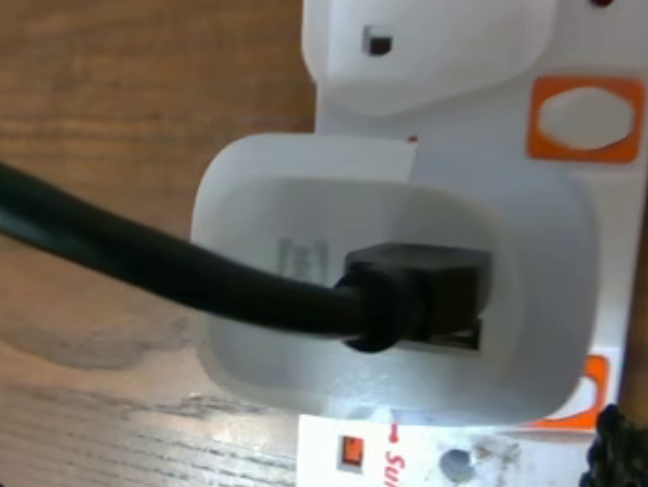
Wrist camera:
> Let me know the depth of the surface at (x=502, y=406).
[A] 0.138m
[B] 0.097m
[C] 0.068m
B
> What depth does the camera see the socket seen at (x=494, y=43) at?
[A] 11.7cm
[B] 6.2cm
A
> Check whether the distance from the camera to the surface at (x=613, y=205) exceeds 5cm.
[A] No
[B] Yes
B
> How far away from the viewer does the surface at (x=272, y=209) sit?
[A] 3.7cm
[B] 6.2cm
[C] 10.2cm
C
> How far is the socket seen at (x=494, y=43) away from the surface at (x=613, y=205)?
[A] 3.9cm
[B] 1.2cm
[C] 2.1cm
A
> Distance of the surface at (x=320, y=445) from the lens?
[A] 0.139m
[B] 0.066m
A
